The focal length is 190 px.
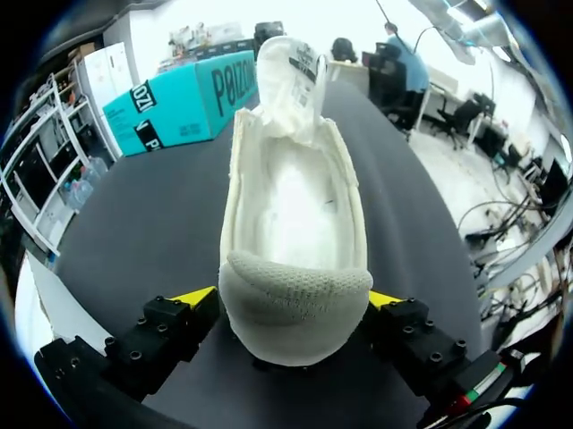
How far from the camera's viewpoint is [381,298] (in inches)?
3.19

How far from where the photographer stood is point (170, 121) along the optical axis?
0.895ft

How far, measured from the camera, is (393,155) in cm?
27.7

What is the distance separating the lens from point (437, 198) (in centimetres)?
21.7

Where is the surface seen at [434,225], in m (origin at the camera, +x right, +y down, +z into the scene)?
(0.186, 0.007, 0.187)

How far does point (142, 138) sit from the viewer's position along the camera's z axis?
11.54 inches

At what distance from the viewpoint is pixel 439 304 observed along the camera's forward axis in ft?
0.424

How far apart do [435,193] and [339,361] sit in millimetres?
264

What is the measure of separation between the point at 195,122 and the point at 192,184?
5.49 inches

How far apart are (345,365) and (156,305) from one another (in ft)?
0.446

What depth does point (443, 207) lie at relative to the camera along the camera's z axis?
206mm

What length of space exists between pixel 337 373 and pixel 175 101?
1.403 ft

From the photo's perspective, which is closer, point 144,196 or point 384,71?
point 144,196

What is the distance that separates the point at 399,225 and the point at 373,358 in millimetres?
144

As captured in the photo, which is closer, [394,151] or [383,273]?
[383,273]

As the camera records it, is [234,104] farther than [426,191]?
Yes

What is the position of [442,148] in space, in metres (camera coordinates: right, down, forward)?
(2.187, -1.009, 1.864)

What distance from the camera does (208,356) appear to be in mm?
115

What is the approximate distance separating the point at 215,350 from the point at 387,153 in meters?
0.359

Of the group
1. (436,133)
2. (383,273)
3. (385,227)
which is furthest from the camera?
(436,133)

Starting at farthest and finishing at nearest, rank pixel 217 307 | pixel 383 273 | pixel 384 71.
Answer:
pixel 384 71 > pixel 383 273 > pixel 217 307

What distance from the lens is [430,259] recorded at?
0.526ft

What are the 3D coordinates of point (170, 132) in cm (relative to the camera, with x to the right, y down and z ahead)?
(-23.4, -17.4, 29.4)
